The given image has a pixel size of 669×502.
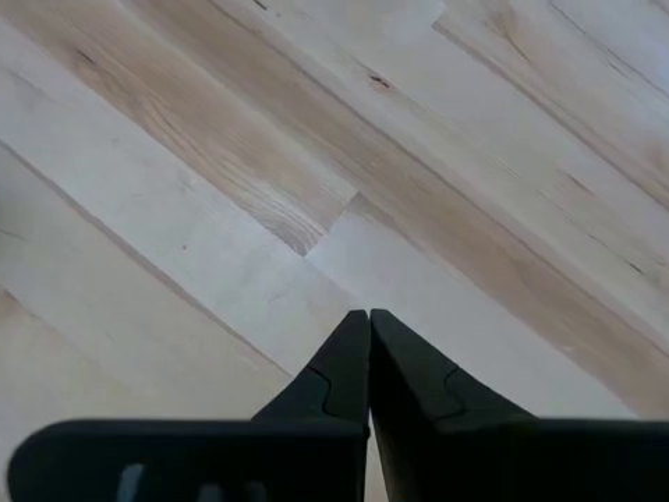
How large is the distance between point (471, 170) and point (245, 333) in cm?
14.1

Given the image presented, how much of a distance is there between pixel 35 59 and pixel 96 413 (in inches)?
6.36

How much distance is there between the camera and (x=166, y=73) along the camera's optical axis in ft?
0.705

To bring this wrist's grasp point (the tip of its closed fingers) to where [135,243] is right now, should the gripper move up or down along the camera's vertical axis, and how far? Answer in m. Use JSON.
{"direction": "up", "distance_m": 0.022}

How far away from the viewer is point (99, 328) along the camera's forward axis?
0.586ft

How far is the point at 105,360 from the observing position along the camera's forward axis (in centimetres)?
17.6

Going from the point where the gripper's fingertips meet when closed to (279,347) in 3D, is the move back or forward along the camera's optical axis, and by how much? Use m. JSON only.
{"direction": "forward", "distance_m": 0.082}

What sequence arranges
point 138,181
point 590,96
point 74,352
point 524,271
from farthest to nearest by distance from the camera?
point 590,96 → point 524,271 → point 138,181 → point 74,352

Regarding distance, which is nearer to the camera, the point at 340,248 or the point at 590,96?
the point at 340,248

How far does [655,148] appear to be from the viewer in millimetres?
268

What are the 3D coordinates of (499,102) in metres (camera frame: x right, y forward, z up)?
(0.092, 0.253, 0.083)

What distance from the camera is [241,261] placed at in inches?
7.81

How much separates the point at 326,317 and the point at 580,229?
0.477 ft

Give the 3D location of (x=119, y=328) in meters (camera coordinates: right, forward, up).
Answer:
(-0.087, 0.180, -0.031)

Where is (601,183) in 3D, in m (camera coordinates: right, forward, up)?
(0.148, 0.253, 0.037)

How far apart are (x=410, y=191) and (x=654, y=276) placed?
0.140m

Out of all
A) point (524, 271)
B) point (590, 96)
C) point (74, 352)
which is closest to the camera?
point (74, 352)

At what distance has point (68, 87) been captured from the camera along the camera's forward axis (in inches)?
7.98

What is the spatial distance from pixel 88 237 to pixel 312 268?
0.097m

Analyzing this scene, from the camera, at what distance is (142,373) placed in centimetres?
17.8

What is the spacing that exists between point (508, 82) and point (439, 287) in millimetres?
130

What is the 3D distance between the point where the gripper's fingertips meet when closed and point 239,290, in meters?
0.098

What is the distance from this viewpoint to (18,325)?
172 mm

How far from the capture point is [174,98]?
0.212 meters

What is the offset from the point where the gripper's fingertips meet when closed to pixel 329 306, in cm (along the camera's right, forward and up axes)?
(-1.0, 9.2, -0.6)

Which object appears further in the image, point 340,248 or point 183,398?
point 340,248
